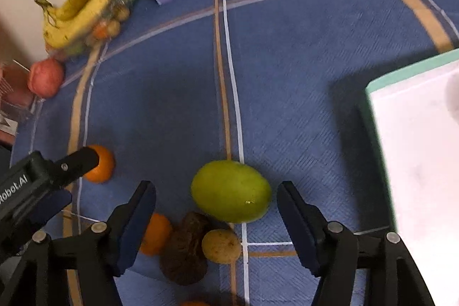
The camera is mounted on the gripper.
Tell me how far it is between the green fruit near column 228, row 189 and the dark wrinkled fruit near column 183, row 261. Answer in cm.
6.2 cm

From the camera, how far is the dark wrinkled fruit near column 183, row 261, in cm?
12.5 cm

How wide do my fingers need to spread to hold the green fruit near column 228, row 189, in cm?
4.9 cm

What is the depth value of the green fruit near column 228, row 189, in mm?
121 mm

